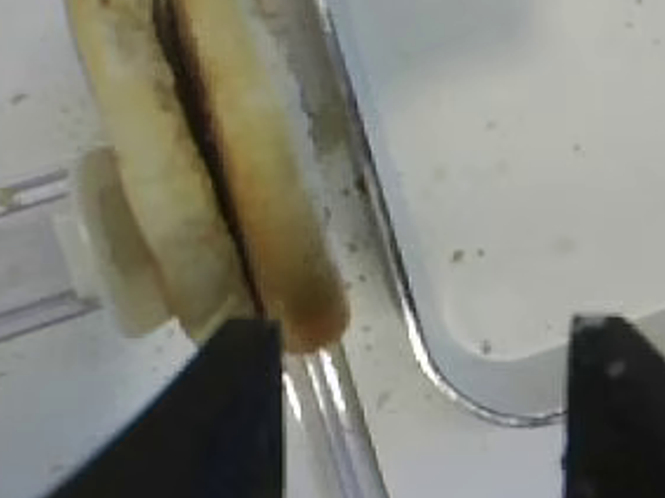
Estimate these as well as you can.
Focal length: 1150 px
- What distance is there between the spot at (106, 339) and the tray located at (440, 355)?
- 8.3 cm
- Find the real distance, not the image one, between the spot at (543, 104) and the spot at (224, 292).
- 12.1 cm
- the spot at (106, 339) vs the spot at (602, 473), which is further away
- The spot at (106, 339)
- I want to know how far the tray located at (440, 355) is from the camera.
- 29.6 cm
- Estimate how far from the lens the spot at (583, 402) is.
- 10.9 cm
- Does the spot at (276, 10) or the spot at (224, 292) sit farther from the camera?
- The spot at (276, 10)
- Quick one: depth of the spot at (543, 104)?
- 29.7 cm
